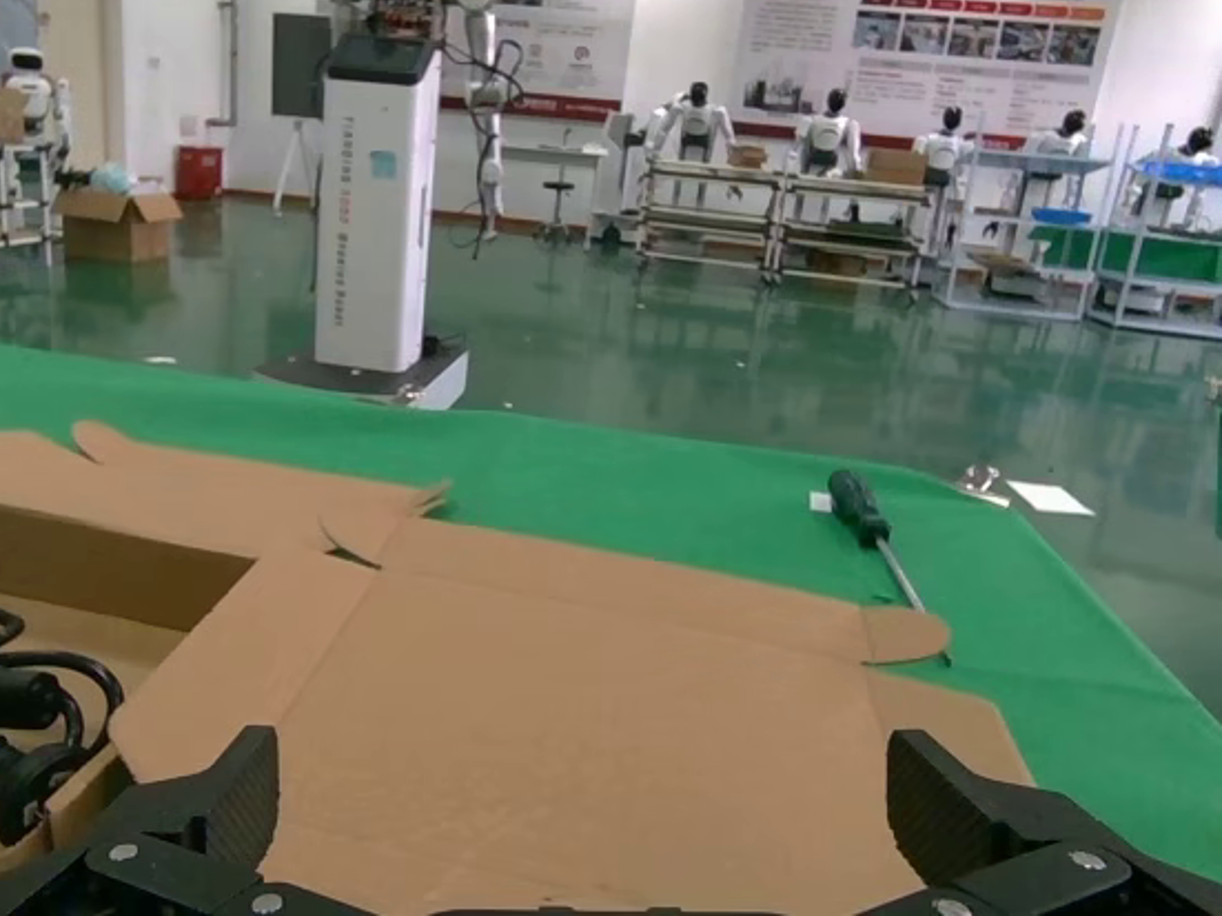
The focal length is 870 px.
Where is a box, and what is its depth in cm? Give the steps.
Location: (109, 227)
Edge pixels: (65, 225), (171, 225)
Size in pixels = 171 − 65 = 106 px
Real size ≈ 61.3 cm
Distance from the camera = focal length × real size / size in pixels = 870 × 61.3 / 106 = 503.1 cm
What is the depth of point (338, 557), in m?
0.48
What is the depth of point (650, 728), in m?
0.38
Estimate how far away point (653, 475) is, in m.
0.73
